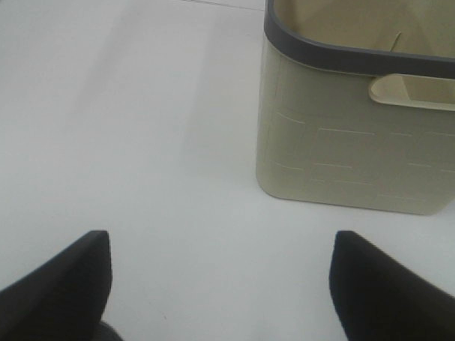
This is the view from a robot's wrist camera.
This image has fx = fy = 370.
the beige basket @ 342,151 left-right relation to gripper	Right.
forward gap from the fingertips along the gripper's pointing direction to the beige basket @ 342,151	218 millimeters.
